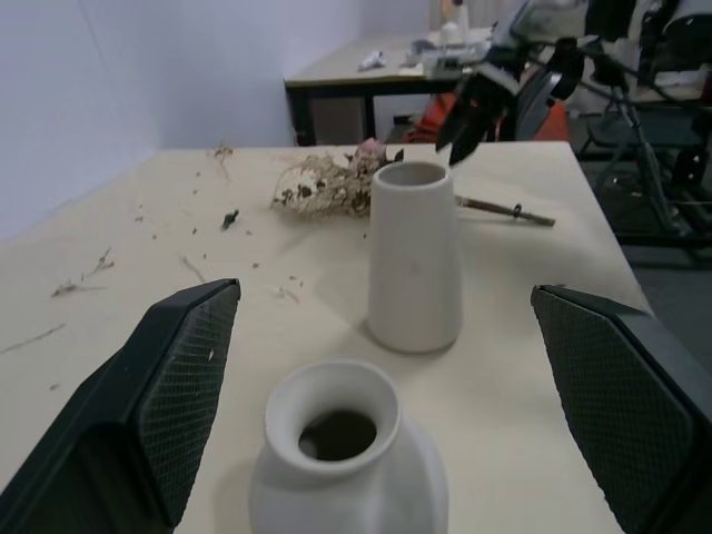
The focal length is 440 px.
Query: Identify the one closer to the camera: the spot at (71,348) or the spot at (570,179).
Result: spot at (71,348)
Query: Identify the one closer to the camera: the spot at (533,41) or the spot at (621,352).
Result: spot at (621,352)
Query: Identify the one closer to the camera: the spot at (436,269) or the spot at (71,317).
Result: spot at (436,269)
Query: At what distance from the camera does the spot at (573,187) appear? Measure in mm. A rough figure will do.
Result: 568
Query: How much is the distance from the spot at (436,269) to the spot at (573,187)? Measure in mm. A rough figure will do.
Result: 362
